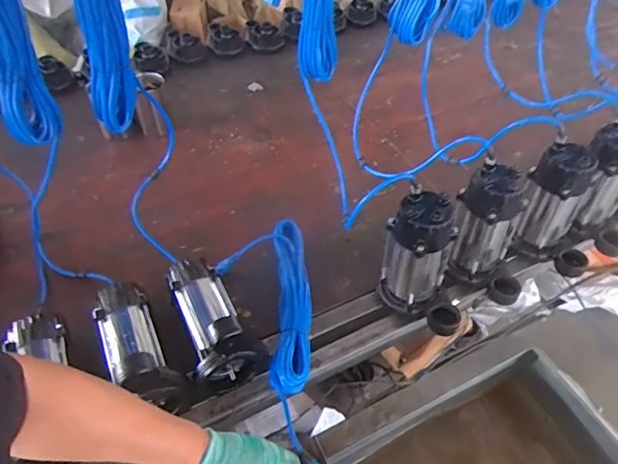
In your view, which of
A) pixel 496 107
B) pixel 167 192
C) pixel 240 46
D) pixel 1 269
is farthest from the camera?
pixel 240 46

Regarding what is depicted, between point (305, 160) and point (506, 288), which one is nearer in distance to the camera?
point (506, 288)

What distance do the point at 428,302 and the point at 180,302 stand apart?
44.2 centimetres

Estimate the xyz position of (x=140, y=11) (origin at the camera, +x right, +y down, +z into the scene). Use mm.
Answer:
(-850, -1109, 2350)

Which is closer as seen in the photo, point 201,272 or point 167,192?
point 201,272

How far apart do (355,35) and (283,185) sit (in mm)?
771

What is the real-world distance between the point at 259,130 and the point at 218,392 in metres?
0.707

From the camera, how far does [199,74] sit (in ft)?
4.579

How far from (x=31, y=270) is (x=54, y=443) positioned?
53.6 cm

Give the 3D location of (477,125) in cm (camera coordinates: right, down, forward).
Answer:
(47.5, -30.0, 131.9)

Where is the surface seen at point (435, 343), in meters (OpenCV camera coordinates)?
(0.366, 0.322, 1.355)

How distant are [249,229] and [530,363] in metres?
0.610

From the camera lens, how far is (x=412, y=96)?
4.263 ft

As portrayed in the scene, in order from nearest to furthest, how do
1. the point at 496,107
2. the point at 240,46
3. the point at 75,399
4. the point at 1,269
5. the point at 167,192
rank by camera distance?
1. the point at 75,399
2. the point at 1,269
3. the point at 167,192
4. the point at 496,107
5. the point at 240,46

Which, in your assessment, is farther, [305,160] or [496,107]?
[496,107]

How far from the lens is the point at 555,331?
162.8 centimetres

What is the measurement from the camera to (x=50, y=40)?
6.629 ft

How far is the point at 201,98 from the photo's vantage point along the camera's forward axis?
144.9 centimetres

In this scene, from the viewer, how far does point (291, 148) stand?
116.4 cm

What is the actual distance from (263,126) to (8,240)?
2.103 feet

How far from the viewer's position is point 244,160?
3.672 feet

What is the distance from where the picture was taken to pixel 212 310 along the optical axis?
2.749 feet

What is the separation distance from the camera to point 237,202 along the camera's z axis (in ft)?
3.420
